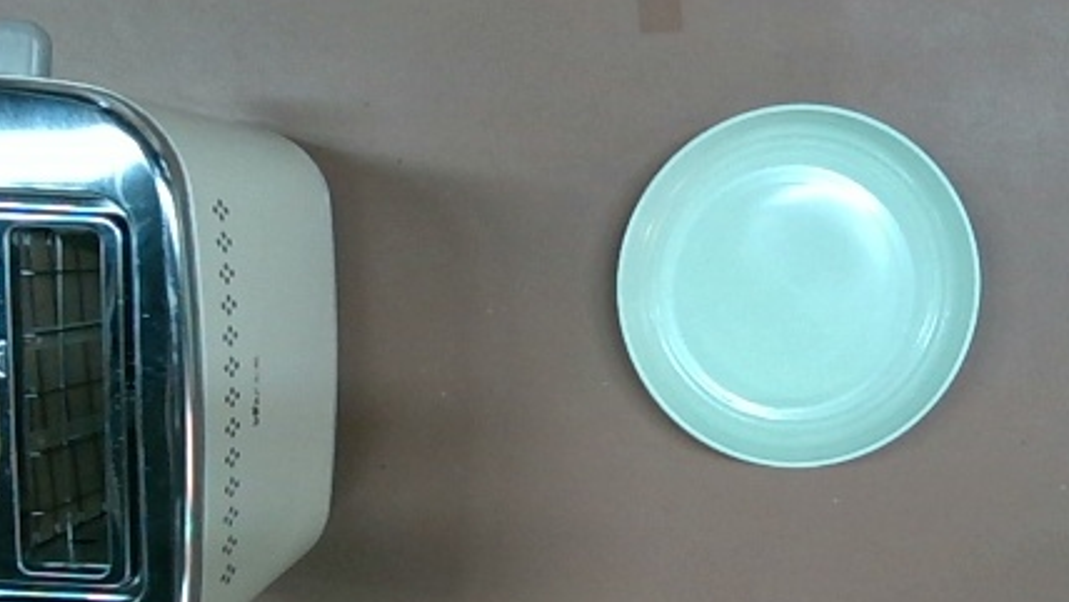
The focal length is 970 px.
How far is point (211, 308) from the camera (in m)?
0.388
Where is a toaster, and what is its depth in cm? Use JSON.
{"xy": [138, 251], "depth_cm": 36.7}
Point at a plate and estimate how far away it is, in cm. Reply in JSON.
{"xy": [800, 263], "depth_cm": 54.2}
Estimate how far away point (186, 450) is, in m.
0.382
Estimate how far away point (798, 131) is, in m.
0.522
